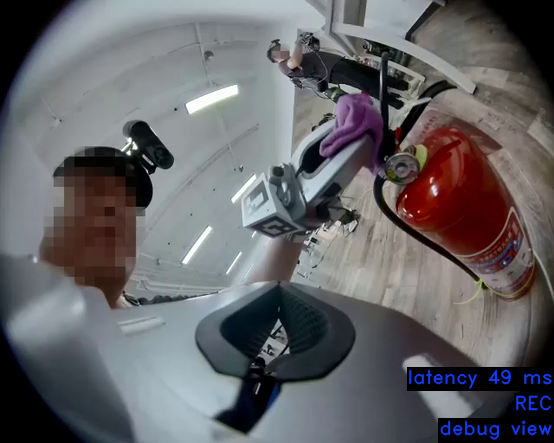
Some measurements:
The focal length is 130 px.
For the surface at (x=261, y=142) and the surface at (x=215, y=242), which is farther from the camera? surface at (x=215, y=242)
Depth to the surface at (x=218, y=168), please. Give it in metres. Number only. 3.41
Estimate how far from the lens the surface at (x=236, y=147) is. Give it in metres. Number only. 3.51
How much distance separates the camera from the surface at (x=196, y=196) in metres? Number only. 3.18
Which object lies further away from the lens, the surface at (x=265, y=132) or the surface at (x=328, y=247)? surface at (x=265, y=132)
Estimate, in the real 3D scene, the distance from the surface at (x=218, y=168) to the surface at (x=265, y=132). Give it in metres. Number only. 1.88
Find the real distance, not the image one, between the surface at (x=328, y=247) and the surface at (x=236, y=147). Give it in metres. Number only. 3.61
